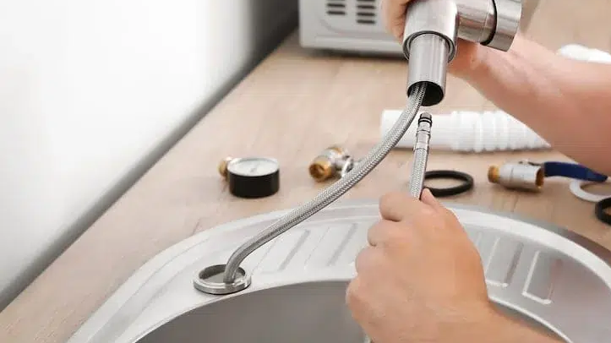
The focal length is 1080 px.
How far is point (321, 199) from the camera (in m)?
0.795
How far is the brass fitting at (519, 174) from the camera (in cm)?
116.7
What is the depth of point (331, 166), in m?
1.184
